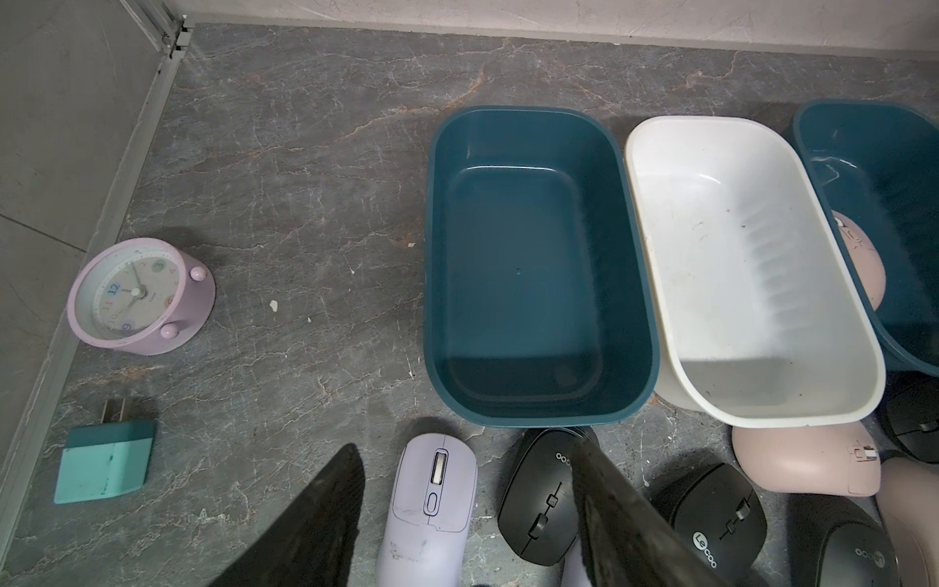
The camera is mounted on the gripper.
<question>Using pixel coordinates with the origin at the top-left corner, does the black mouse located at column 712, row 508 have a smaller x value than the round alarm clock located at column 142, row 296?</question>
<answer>no</answer>
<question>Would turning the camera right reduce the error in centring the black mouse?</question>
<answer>yes</answer>
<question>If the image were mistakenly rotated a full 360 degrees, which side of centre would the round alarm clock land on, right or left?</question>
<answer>left</answer>
